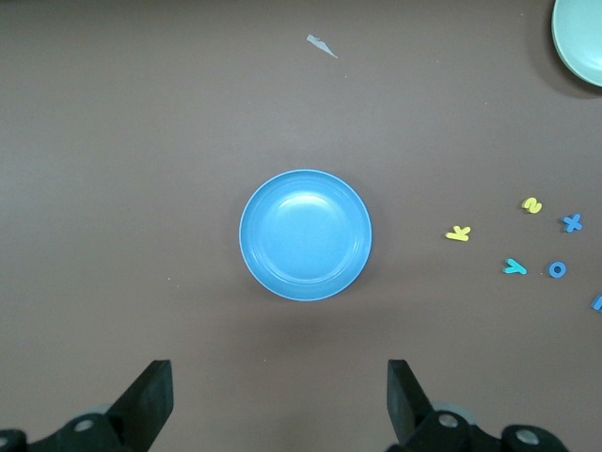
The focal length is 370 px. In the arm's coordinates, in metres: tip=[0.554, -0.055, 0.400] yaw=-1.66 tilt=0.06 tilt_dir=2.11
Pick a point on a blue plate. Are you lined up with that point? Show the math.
Blue plate: at (306, 230)
Where the gripper would land: (309, 239)
Error right in the image ~ -0.005 m
Error up in the image ~ 0.014 m
Image right, in the arm's axes = (cos(yaw), sin(yaw)) = (cos(-1.66), sin(-1.66)) = (-0.089, -0.996)
Image up, in the arm's axes = (-sin(yaw), cos(yaw)) = (0.996, -0.089)
Move = error right * image right + error up * image up = -0.005 * (-0.089, -0.996) + 0.014 * (0.996, -0.089) = (0.014, 0.004) m
New position = tip + move = (0.554, -0.055) + (0.014, 0.004) = (0.568, -0.051) m
Distance to move = sqrt(0.014**2 + 0.004**2) = 0.015 m
Lined up (within 0.02 m)? 0.015 < 0.02, so yes
